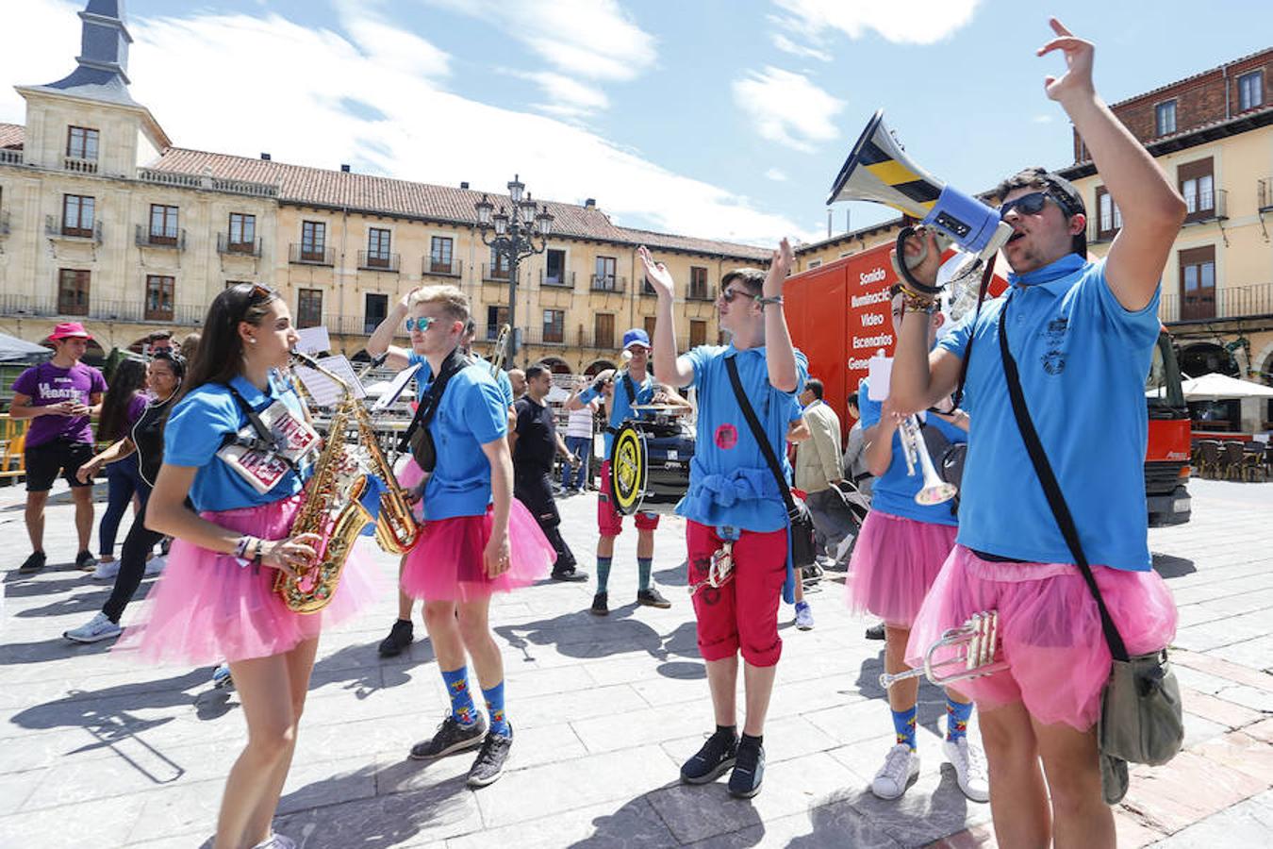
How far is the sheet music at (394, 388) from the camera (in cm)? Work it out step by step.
Opposite edges: (412, 365), (377, 411)
Real size ≈ 26.6 cm
Size in the image = √((412 − 377)² + (411 − 365)²) = 58 px
Focal length ≈ 660 px
Distance from the camera = focal length × real size / size in the image = 660 × 26.6 / 58 = 302.7 cm
